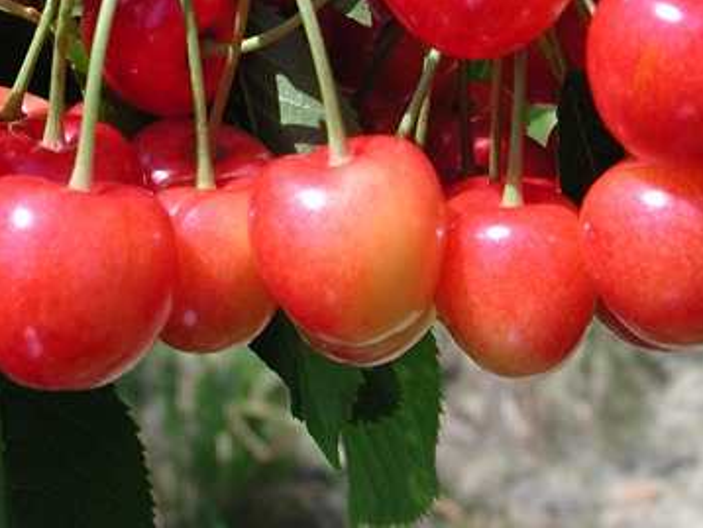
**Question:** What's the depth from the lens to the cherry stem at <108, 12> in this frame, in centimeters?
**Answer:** Approximately 26.6 centimeters.

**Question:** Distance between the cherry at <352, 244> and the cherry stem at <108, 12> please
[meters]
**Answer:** Roughly 0.039 meters.

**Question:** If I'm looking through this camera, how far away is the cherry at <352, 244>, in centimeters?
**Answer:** Around 25.8 centimeters.

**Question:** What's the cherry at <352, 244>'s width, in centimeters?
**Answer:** Something like 2.2 centimeters.

